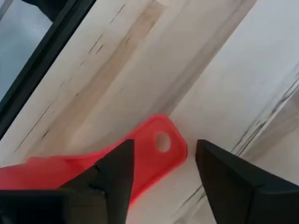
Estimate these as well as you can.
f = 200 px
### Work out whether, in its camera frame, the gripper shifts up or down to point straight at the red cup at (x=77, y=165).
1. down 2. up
1

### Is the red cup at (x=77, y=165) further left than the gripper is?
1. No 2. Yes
2

